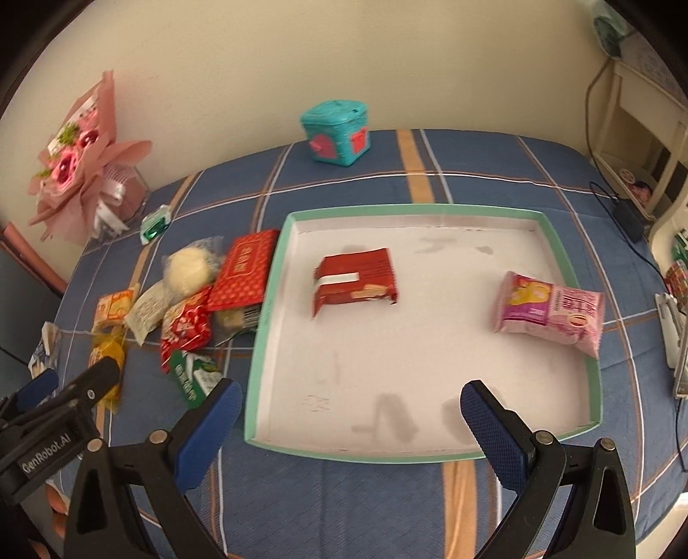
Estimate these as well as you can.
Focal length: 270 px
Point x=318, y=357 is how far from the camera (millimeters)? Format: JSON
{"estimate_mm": 221}

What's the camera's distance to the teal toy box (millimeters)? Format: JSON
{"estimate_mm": 297}

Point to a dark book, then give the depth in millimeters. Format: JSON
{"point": null, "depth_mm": null}

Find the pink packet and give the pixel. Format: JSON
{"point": [550, 310]}

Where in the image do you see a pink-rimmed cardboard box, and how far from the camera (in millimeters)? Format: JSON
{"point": null, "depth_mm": null}

